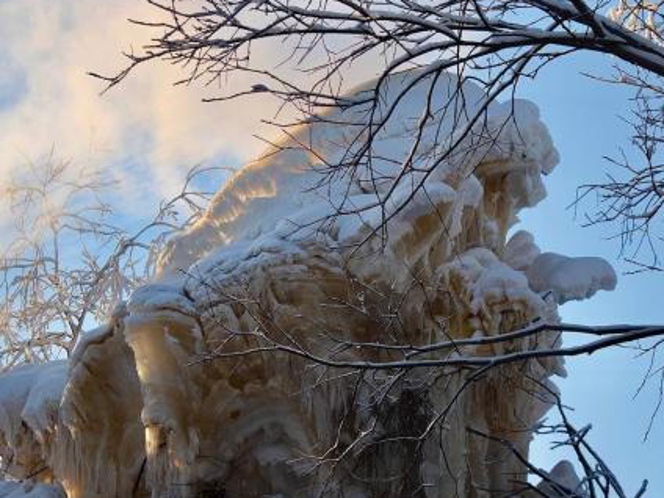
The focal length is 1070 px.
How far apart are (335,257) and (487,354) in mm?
1612

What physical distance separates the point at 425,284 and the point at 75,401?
11.5ft

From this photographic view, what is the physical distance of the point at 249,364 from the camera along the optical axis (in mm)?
8923

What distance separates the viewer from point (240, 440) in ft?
30.2

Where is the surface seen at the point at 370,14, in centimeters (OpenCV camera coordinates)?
(17, -107, 489)

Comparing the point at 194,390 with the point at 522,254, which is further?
the point at 522,254

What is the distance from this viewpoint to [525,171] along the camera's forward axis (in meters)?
10.3

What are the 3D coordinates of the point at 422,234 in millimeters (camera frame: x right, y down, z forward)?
(733, -121, 8735)

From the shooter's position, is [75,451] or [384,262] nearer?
[384,262]

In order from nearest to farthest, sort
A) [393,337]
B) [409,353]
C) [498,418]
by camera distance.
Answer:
[409,353] → [393,337] → [498,418]

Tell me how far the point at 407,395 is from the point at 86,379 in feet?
10.7

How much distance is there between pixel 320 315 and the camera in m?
8.65

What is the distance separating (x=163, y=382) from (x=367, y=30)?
466 cm

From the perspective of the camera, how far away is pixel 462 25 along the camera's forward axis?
16.1 ft

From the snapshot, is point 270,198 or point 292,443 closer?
point 292,443

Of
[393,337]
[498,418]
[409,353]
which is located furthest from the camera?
[498,418]

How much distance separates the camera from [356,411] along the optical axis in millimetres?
8234

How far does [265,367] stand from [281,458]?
79cm

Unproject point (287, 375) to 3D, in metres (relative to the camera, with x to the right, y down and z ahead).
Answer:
(-0.37, 1.04, 8.82)

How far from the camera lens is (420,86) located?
1059 centimetres

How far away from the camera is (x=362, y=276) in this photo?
842cm

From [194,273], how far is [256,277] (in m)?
0.73

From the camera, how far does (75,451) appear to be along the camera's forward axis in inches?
396
